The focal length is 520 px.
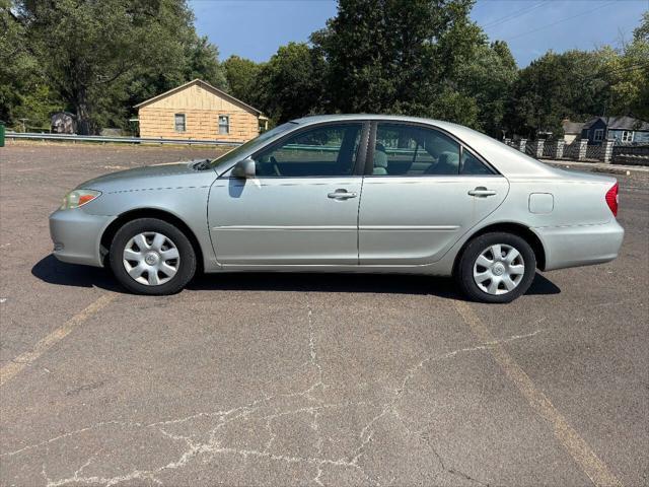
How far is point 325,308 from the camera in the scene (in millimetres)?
4500

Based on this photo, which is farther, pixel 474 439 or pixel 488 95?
pixel 488 95

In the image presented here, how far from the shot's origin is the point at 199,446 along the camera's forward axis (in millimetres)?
2594

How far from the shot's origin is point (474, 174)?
4645 mm

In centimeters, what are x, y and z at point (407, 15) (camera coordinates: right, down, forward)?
(588, -1619, 3716)

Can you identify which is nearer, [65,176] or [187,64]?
[65,176]

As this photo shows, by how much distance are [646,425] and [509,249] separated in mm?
2019

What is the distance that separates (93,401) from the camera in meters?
2.97

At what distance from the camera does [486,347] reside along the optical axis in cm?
388

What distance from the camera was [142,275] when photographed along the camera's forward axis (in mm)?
4590

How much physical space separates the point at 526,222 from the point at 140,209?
133 inches

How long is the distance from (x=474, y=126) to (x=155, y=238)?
4123 centimetres

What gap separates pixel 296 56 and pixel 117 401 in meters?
57.9

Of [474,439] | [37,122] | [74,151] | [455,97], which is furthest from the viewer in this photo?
[37,122]

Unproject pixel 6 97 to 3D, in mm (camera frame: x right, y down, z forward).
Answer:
(-28053, -12841, 46094)

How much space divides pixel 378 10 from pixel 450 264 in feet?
121

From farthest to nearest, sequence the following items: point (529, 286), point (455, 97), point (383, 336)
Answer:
1. point (455, 97)
2. point (529, 286)
3. point (383, 336)

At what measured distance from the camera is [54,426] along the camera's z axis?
8.93ft

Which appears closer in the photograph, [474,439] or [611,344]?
[474,439]

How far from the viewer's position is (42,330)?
3.88 m

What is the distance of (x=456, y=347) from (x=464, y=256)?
1110 millimetres

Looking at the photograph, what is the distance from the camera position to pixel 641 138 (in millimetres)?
79312

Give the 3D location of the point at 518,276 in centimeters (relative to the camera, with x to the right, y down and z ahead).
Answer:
(175, 30, 472)
